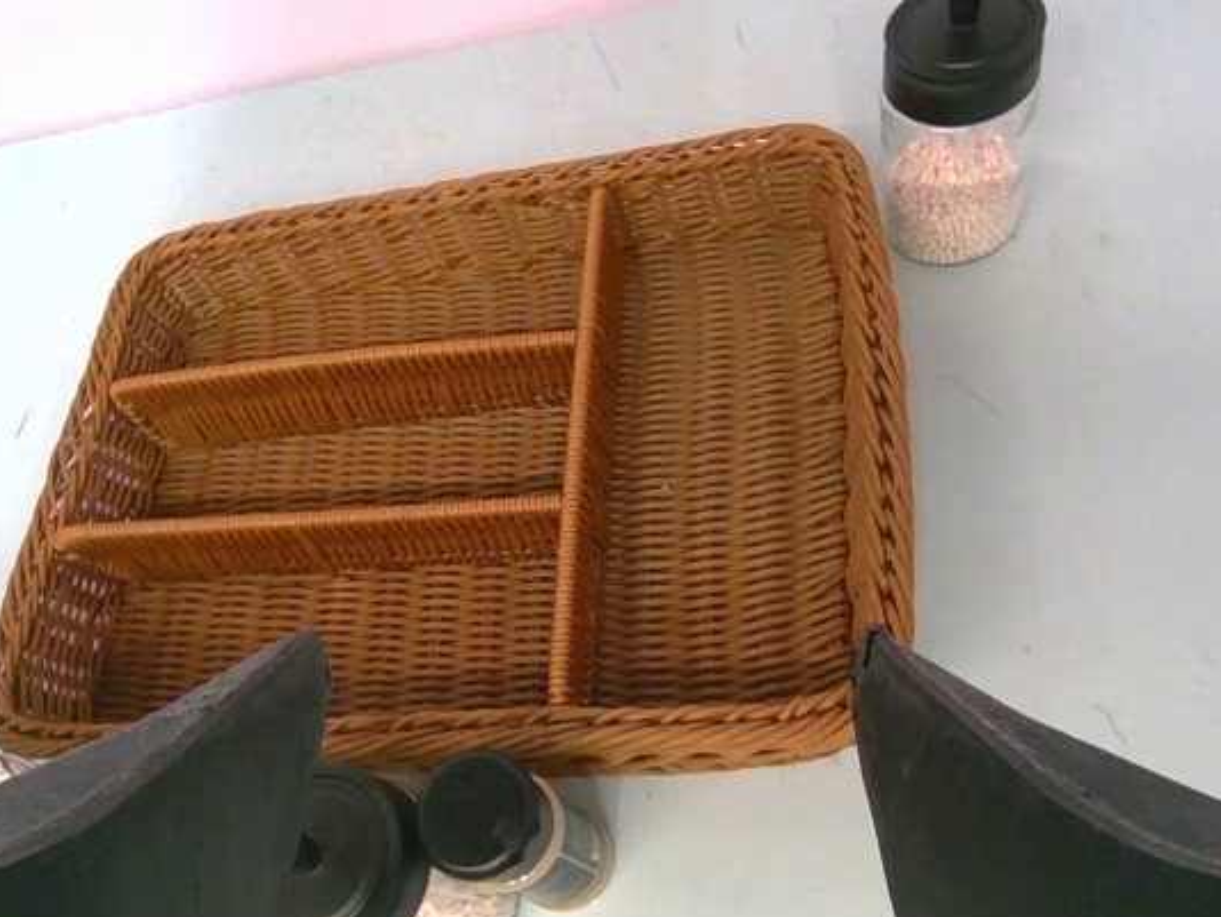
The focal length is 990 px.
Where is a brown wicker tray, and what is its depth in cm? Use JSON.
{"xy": [483, 428], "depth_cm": 49.4}
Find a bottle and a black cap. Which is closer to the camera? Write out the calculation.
Bottle: pixel (511, 840), depth ≈ 30.1 cm
Black cap: pixel (961, 44), depth ≈ 39.0 cm
Compare the depths: 30.1 < 39.0
Answer: bottle
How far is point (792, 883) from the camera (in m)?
0.372
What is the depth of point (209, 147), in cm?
67.3
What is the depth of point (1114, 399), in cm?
42.2
